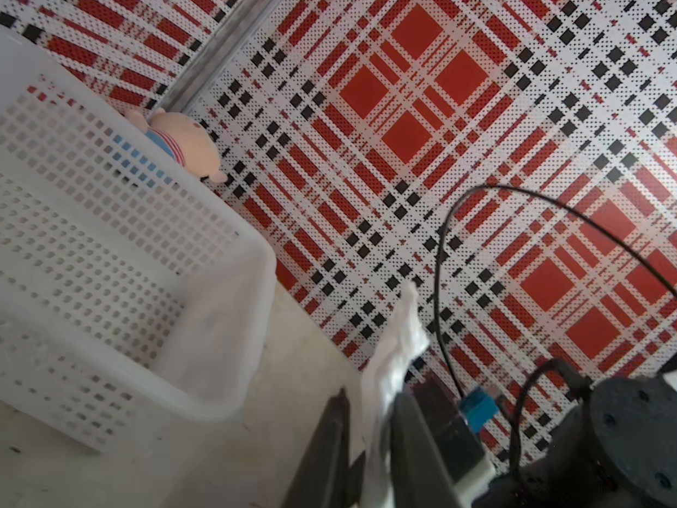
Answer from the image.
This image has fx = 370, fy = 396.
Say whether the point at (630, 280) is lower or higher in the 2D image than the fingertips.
Higher
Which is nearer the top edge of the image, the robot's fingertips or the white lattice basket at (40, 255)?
The white lattice basket at (40, 255)
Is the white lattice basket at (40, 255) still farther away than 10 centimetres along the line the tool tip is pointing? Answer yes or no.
Yes
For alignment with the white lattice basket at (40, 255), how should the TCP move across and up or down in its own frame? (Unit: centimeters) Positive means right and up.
(-29.7, -10.1)
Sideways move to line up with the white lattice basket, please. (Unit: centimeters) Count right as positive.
-29.7
